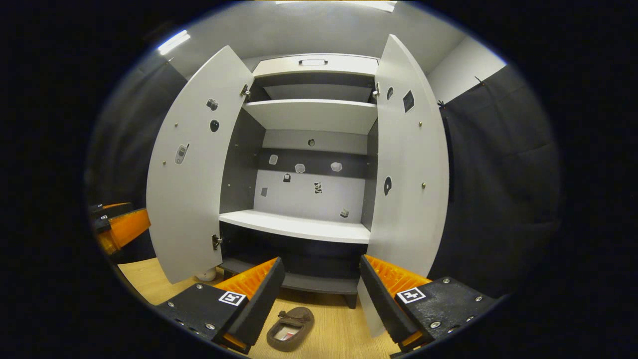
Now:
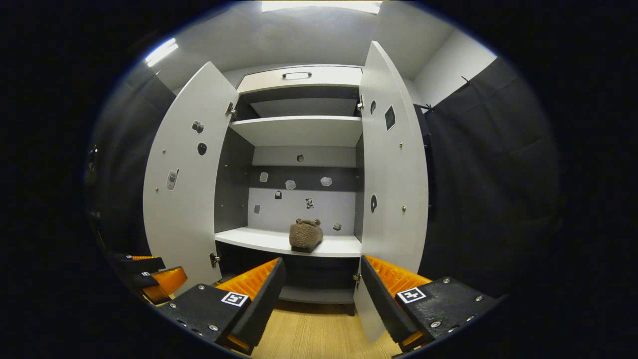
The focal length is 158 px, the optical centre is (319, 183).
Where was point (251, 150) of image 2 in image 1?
[263, 133]
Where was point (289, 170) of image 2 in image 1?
[300, 154]
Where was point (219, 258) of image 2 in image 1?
[222, 240]
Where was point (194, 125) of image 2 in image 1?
[209, 103]
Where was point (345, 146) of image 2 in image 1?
[357, 133]
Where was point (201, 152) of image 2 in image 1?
[213, 129]
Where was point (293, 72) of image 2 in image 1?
[310, 59]
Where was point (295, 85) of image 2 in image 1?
[311, 71]
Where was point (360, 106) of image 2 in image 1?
[375, 94]
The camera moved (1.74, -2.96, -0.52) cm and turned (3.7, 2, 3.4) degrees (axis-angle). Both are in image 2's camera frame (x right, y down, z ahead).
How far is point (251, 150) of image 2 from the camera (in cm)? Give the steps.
In image 1: (263, 133)
Lens distortion: too large to triangulate
Depth by eye ≈ 73.0 cm
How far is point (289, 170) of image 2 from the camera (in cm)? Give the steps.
In image 1: (300, 154)
Lens distortion: small
Without the rotation = (300, 154) rotated by (-3.7, -2, -3.4) degrees = (293, 166)
Shift in x = 293 − 289 = 4 px, too small to triangulate
Depth by eye ≈ 75.3 cm
